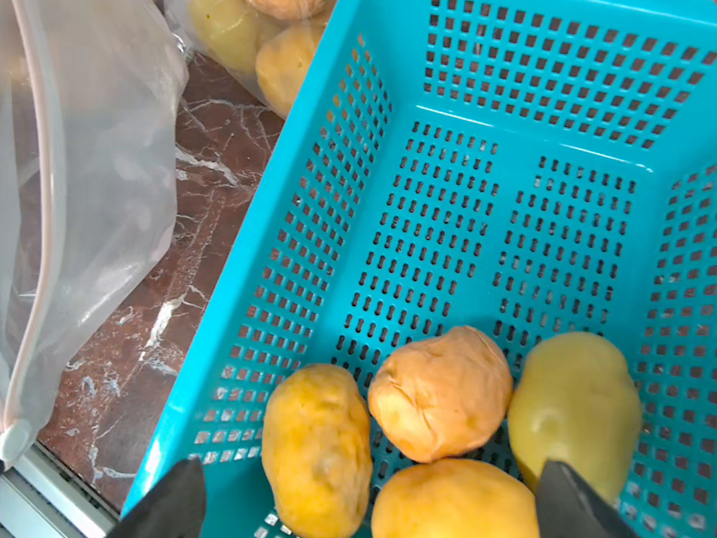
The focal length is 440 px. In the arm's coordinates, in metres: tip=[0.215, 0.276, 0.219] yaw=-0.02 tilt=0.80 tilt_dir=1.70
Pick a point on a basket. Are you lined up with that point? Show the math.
Basket: pixel (567, 28)
Going straight down, the gripper lands at: (410, 425)
Gap right in the picture ~ 0.101 m
Gap up in the picture ~ 0.210 m
Picture right, in the arm's axes = (cos(yaw), sin(yaw)) = (cos(-0.02), sin(-0.02)) = (1.000, -0.020)
Picture up, in the arm's axes = (-sin(yaw), cos(yaw)) = (0.020, 1.000)
Move = gap right * picture right + gap up * picture up = 0.101 * (1.000, -0.020) + 0.210 * (0.020, 1.000) = (0.105, 0.208) m
New position = tip + move = (0.215, 0.276) + (0.105, 0.208) = (0.320, 0.484) m
Distance to move = sqrt(0.105**2 + 0.208**2) = 0.233 m
Lined up (within 0.02 m)? 0.233 >= 0.02, so no
